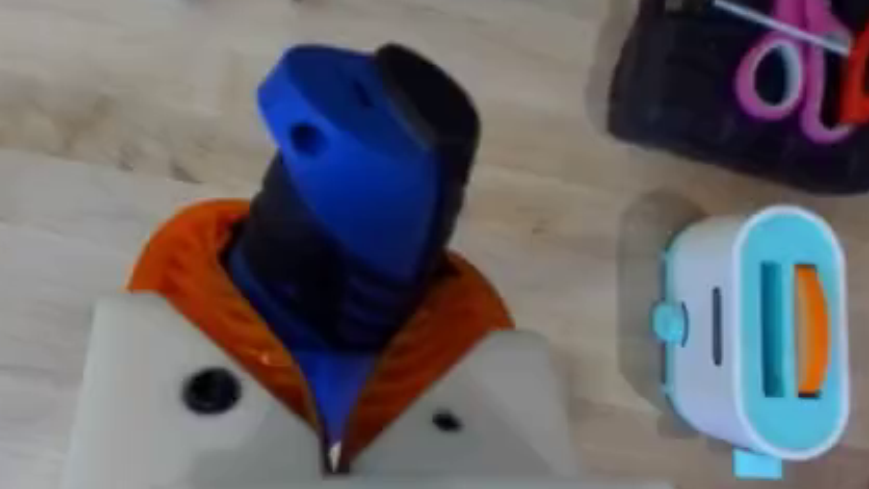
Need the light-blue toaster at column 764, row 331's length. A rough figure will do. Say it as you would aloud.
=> one hundred forty-eight millimetres
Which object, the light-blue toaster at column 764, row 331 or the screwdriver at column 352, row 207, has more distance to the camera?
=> the light-blue toaster
